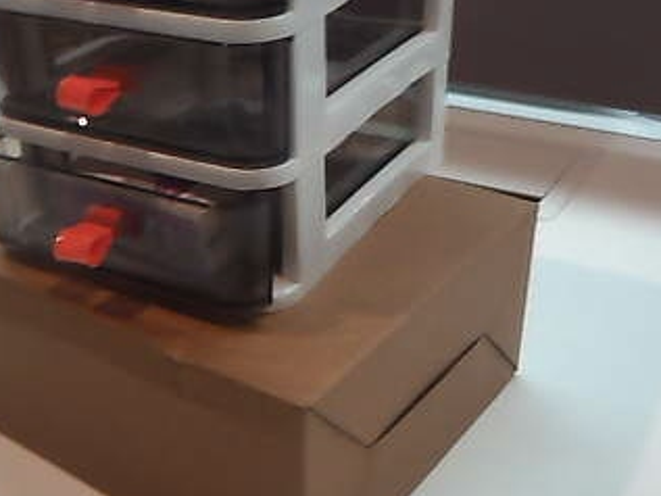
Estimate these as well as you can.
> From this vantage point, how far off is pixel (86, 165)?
33.3 centimetres
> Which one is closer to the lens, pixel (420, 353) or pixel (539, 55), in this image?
pixel (420, 353)
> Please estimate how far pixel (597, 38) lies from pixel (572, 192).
11.4 centimetres
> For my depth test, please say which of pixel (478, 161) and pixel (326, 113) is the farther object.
pixel (478, 161)
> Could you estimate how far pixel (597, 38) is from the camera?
66.7 centimetres
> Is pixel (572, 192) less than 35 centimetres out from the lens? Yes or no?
no
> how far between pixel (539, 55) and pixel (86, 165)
44.2 centimetres
